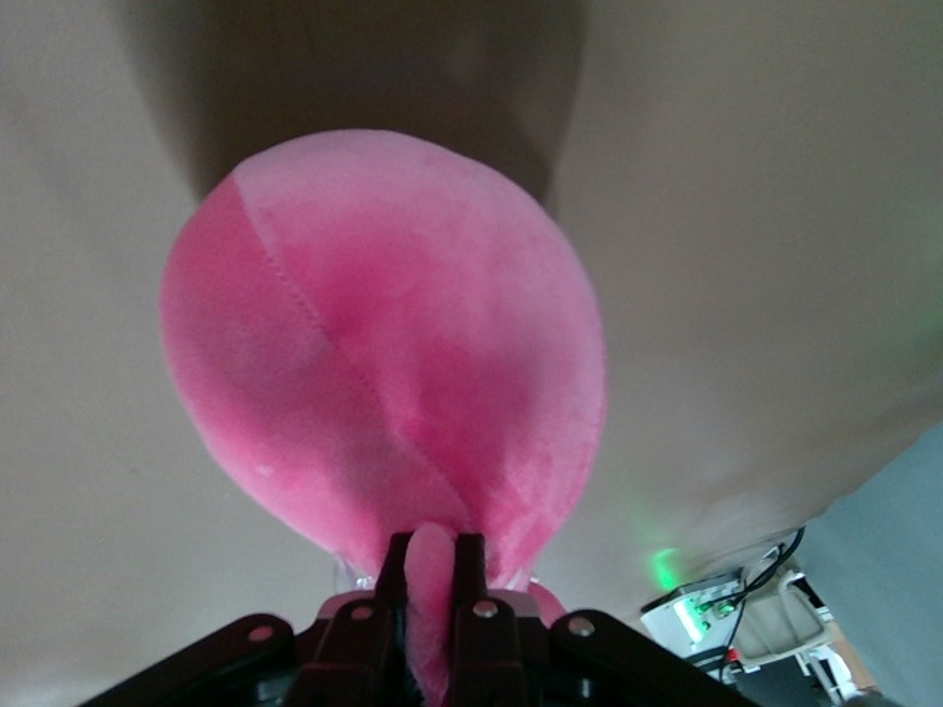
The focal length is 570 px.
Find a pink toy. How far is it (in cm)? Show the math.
Location: (380, 317)
Opposite edges: (235, 171), (553, 533)
Size in pixels = sqrt((553 - 235)^2 + (533 - 171)^2) = 482 px
Real size: about 14.8 cm
Distance = focal length * real size / size in pixels = 570 * 14.8 / 482 = 17.5 cm
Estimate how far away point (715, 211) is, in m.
0.32
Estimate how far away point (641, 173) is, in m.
0.28
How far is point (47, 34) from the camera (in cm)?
17.1
